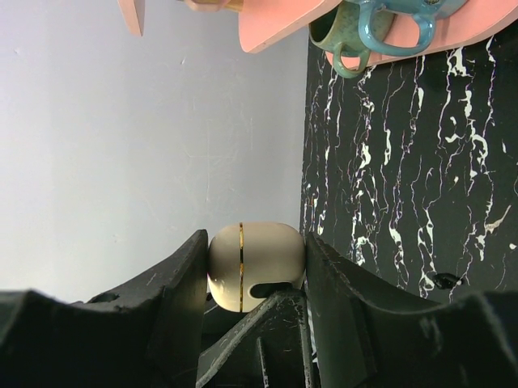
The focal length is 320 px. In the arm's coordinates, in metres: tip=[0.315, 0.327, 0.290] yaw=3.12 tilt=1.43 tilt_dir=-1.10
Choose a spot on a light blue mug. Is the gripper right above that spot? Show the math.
Light blue mug: pixel (425, 11)
Going straight down, the gripper lands: right of the image
Error right in the image ≈ -0.073 m
Error up in the image ≈ 0.232 m
Image right, in the arm's axes = (cos(yaw), sin(yaw)) = (cos(3.12), sin(3.12)) = (-1.000, 0.022)
Image up, in the arm's axes = (-sin(yaw), cos(yaw)) = (-0.022, -1.000)
Move = error right * image right + error up * image up = -0.073 * (-1.000, 0.022) + 0.232 * (-0.022, -1.000) = (0.068, -0.234) m
New position = tip + move = (0.315, 0.327) + (0.068, -0.234) = (0.383, 0.093) m
Distance to move = sqrt(0.068^2 + (-0.234)^2) = 0.244 m
Lined up (within 0.02 m)? 0.244 >= 0.02, so no
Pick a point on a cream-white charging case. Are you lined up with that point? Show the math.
Cream-white charging case: pixel (251, 254)
Going straight down, the gripper lands: right of the image
Error right in the image ≈ 0.017 m (measured in the arm's xy plane; from this camera angle, the point appears left of the landing spot)
Error up in the image ≈ -0.008 m
Image right, in the arm's axes = (cos(yaw), sin(yaw)) = (cos(3.12), sin(3.12)) = (-1.000, 0.022)
Image up, in the arm's axes = (-sin(yaw), cos(yaw)) = (-0.022, -1.000)
Move = error right * image right + error up * image up = 0.017 * (-1.000, 0.022) + (-0.008) * (-0.022, -1.000) = (-0.017, 0.008) m
New position = tip + move = (0.315, 0.327) + (-0.017, 0.008) = (0.298, 0.335) m
Distance to move = sqrt((-0.017)^2 + 0.008^2) = 0.019 m
Lined up (within 0.02 m)? 0.019 < 0.02, so yes
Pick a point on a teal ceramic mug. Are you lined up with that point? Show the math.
Teal ceramic mug: pixel (333, 32)
Going straight down, the gripper lands: right of the image
Error right in the image ≈ -0.169 m
Error up in the image ≈ 0.270 m
Image right, in the arm's axes = (cos(yaw), sin(yaw)) = (cos(3.12), sin(3.12)) = (-1.000, 0.022)
Image up, in the arm's axes = (-sin(yaw), cos(yaw)) = (-0.022, -1.000)
Move = error right * image right + error up * image up = -0.169 * (-1.000, 0.022) + 0.270 * (-0.022, -1.000) = (0.163, -0.274) m
New position = tip + move = (0.315, 0.327) + (0.163, -0.274) = (0.478, 0.053) m
Distance to move = sqrt(0.163^2 + (-0.274)^2) = 0.319 m
Lined up (within 0.02 m)? 0.319 >= 0.02, so no
